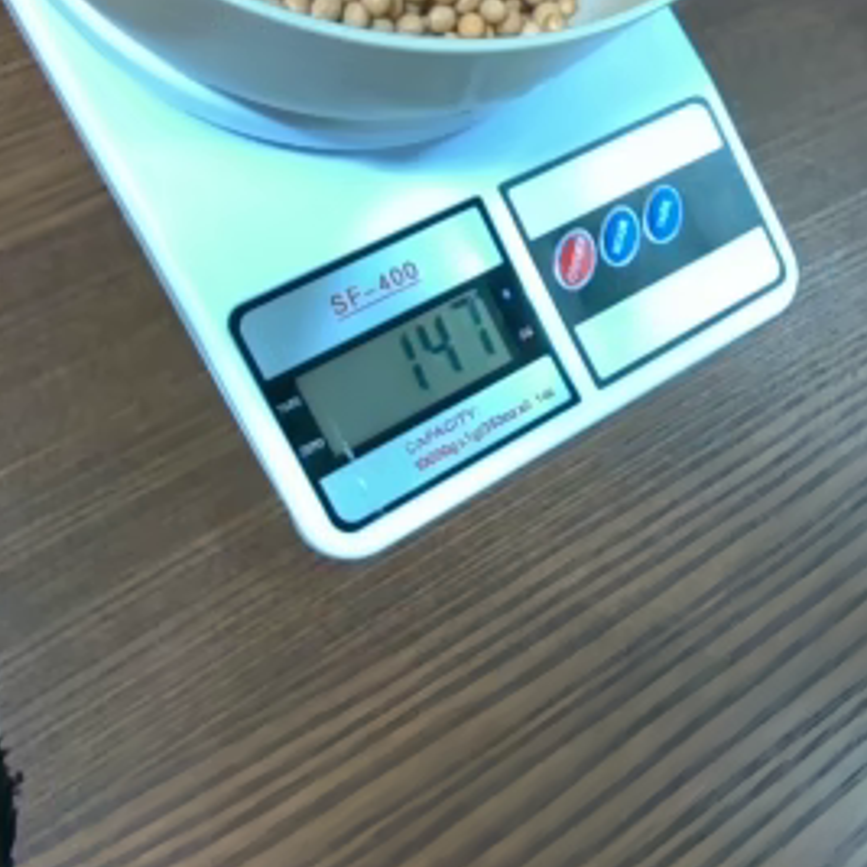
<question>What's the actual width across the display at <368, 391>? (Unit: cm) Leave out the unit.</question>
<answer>2.1</answer>
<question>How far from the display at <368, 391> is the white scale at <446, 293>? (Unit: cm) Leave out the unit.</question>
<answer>3.0</answer>
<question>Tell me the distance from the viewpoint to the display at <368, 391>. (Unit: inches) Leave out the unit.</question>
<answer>9.4</answer>
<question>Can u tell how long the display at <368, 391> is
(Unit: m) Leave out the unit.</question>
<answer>0.049</answer>
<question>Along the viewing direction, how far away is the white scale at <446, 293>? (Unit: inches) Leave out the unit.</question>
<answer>9.8</answer>
